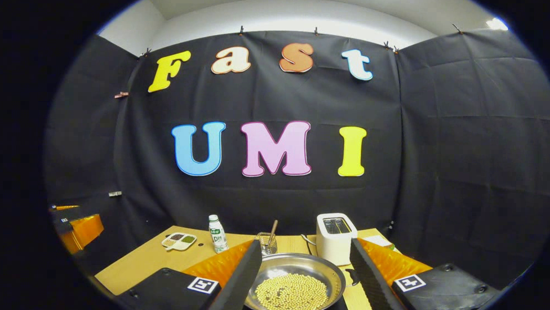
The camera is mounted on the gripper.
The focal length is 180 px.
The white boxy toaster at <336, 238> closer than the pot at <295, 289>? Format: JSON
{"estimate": false}
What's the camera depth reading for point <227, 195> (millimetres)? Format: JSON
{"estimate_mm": 938}
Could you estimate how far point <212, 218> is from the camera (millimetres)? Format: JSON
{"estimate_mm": 648}
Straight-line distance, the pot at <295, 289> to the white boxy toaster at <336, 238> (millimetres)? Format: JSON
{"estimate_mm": 237}
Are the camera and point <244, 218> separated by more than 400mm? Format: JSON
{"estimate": true}
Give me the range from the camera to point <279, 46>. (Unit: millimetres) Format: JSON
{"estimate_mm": 970}
